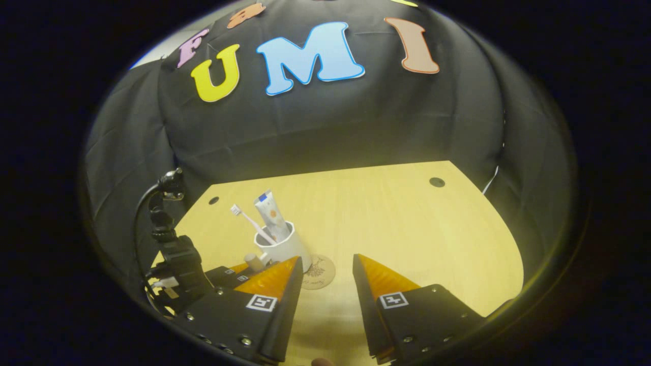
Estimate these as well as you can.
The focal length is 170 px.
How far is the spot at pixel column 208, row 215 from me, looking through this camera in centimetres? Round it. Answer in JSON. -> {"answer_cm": 51}
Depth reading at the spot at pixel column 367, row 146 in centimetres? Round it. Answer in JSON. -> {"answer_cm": 57}
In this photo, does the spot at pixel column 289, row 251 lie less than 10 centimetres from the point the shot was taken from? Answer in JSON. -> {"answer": false}
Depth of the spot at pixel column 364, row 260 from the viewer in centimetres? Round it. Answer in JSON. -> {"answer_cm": 13}
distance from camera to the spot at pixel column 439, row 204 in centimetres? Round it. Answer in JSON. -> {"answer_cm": 38}
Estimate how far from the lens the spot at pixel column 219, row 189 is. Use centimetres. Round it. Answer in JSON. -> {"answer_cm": 69}
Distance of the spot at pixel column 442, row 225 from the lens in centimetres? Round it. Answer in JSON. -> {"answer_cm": 32}
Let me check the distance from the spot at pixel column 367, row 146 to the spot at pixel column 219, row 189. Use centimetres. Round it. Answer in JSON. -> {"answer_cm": 71}
